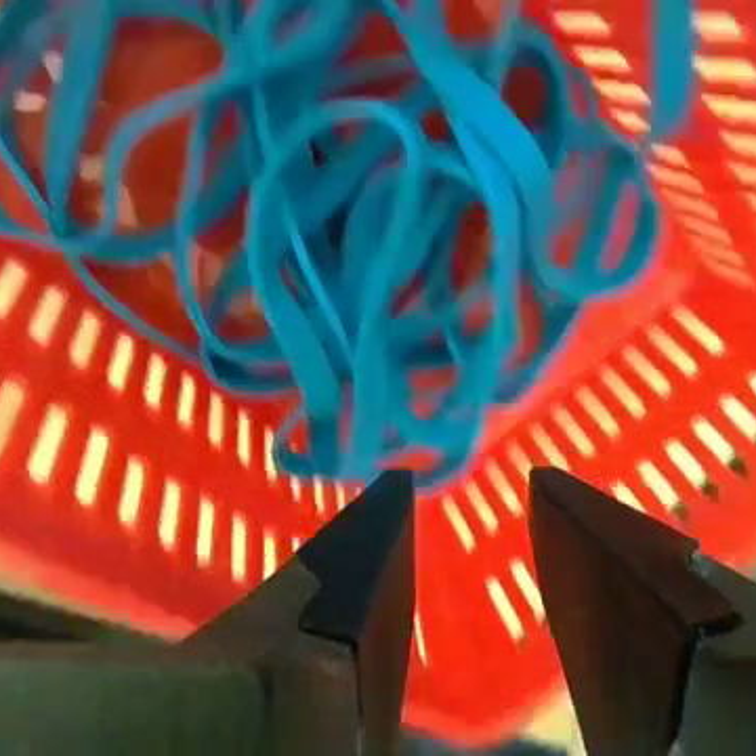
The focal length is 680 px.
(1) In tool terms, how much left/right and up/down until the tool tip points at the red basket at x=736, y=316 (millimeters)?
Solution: 59 mm to the right and 21 mm up.
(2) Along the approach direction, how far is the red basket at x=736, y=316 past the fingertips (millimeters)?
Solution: 41 mm.
